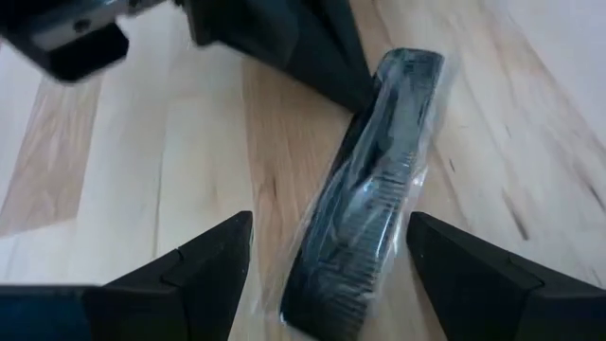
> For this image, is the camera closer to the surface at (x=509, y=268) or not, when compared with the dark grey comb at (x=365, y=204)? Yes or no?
Yes.
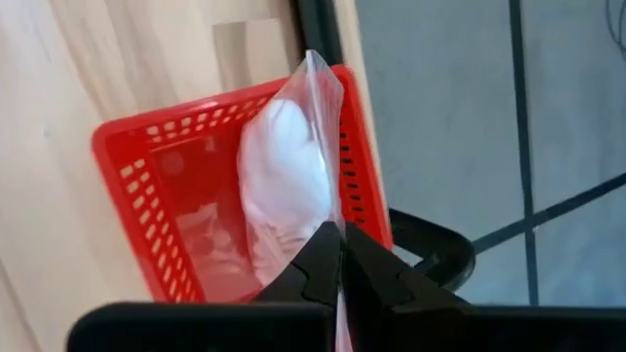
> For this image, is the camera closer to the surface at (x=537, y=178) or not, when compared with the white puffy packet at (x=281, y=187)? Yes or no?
No.
